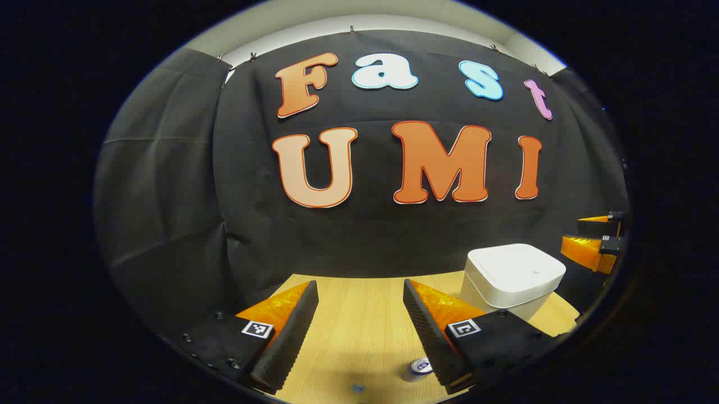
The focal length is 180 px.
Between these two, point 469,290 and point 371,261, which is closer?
point 469,290

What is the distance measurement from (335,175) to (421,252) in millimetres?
424

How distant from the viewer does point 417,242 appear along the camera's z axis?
589mm

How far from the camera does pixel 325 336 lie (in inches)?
13.81

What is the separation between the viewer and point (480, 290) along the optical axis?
0.224m

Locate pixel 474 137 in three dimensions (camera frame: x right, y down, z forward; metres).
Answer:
(0.408, -0.278, 0.497)

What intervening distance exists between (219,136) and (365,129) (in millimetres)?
531

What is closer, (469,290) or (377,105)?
(469,290)

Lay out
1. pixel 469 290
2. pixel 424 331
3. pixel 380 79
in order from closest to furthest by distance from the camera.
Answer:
1. pixel 424 331
2. pixel 469 290
3. pixel 380 79

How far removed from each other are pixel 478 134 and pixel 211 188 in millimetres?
971

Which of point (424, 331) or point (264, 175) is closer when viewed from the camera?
point (424, 331)

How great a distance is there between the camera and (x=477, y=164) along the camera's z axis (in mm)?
513

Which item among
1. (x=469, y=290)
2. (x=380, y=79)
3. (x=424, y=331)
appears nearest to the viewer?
(x=424, y=331)

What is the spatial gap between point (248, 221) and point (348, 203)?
0.373m

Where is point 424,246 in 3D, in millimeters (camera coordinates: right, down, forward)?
(233, 159, 590)

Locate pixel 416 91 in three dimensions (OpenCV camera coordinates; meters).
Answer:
(0.202, -0.456, 0.486)

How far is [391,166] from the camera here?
54.9 cm

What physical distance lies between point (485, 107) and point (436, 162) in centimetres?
37.7

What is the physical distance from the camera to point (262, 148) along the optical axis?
1.880ft

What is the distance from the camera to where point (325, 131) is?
1.791 feet

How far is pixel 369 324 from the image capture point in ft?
1.328

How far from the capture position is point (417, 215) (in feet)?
1.874

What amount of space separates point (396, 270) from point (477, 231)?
353mm
